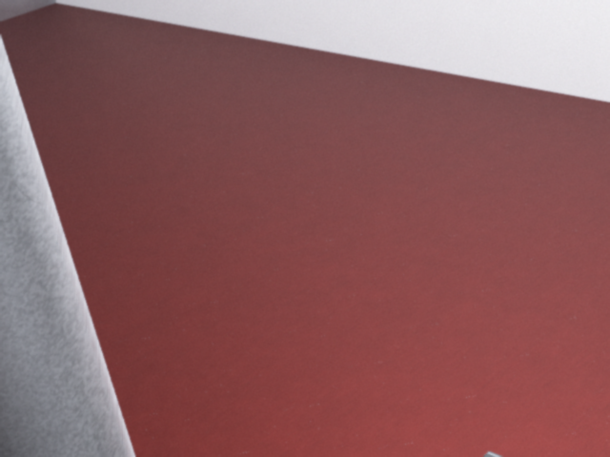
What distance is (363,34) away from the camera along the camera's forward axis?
4.05 meters

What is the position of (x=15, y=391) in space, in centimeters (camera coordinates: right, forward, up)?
(-7.2, 35.9, -4.1)

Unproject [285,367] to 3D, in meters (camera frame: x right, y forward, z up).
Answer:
(-0.033, 2.409, -0.232)

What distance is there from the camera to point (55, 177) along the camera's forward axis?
3.17 m

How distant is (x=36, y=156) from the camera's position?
373mm

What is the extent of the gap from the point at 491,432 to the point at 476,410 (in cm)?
6.8

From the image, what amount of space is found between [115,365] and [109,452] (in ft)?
6.68

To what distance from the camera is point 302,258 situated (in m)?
2.81

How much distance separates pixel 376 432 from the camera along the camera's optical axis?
2.22m

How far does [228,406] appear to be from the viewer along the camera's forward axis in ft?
7.50

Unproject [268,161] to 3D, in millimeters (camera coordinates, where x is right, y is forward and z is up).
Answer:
(-84, 3296, 154)

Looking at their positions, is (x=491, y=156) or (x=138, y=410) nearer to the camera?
(x=138, y=410)

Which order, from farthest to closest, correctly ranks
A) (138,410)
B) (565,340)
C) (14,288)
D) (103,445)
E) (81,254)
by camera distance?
1. (81,254)
2. (565,340)
3. (138,410)
4. (103,445)
5. (14,288)

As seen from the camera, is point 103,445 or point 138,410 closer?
point 103,445

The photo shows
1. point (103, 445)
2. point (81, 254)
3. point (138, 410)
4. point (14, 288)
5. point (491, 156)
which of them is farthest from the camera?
point (491, 156)

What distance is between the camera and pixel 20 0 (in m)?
4.40

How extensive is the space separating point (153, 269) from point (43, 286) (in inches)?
94.31

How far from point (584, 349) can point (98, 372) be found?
7.145 ft

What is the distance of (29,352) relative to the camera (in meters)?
0.36

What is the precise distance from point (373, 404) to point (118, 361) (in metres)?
0.44

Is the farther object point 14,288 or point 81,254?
point 81,254

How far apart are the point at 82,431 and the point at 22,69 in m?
3.62

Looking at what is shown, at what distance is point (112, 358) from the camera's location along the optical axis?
2.42m
